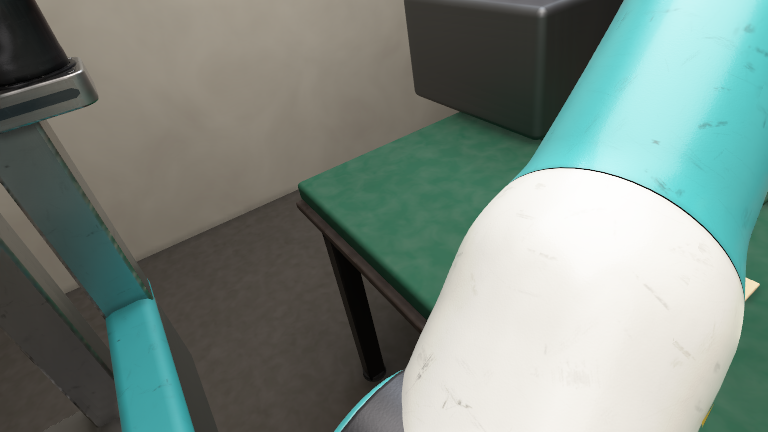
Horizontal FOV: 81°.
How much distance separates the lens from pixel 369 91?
2.56 meters

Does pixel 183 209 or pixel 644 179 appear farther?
pixel 183 209

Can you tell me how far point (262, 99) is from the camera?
2.25 meters

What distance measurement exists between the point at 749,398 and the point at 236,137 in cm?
216.7

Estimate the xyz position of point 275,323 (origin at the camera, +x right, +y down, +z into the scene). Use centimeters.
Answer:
(-42.2, 41.8, 176.5)

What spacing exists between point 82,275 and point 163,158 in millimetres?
1988

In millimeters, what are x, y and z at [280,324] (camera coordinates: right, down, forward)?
(-401, 420, 1757)

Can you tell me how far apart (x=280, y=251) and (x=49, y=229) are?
185.8 centimetres

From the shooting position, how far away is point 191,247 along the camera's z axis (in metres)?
2.27

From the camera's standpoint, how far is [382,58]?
2.51 metres

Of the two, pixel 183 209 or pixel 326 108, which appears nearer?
pixel 183 209

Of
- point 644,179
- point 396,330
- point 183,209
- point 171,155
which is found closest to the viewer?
point 644,179

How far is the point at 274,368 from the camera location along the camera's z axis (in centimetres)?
159.2

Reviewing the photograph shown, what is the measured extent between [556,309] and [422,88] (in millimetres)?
1297

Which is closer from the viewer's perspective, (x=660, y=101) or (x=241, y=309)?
(x=660, y=101)

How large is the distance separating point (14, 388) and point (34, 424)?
247 millimetres

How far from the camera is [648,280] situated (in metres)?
0.14

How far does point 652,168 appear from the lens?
153 mm

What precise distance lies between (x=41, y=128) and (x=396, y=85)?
2478 mm

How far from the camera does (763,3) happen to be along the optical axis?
170 millimetres

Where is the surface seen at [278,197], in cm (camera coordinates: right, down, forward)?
(-58.8, -10.3, 252.8)

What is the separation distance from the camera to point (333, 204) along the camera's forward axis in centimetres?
99.7

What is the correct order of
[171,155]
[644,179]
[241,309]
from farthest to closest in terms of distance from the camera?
[171,155]
[241,309]
[644,179]
